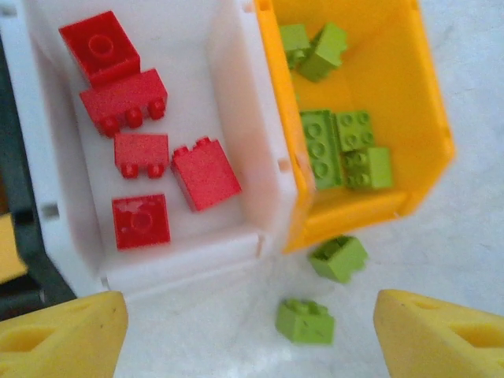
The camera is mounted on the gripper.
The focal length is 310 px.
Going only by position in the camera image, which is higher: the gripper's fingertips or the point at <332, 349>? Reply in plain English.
The gripper's fingertips are higher in the camera image.

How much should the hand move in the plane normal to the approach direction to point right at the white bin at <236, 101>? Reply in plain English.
To center the white bin at <236, 101> on the tool axis, the gripper moves 7 millimetres left and 36 millimetres up.

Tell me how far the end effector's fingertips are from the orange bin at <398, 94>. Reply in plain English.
The straight-line distance between the gripper tips and the orange bin at <398, 94> is 204 millimetres.

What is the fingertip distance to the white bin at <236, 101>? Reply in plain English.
Right now, the white bin at <236, 101> is 140 millimetres from the gripper tips.

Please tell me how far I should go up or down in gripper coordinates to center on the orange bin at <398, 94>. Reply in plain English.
The up/down move of the end effector in its own frame that lines it up with the orange bin at <398, 94> is 36 millimetres up.

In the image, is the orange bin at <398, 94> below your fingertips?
No.

